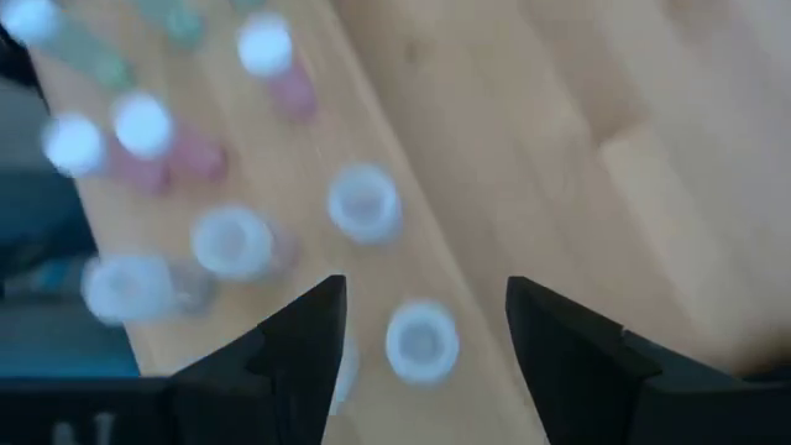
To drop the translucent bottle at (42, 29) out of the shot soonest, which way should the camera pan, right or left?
right
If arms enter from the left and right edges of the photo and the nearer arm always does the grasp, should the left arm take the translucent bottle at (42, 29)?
yes
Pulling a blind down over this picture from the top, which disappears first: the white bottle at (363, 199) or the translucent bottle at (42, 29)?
the translucent bottle
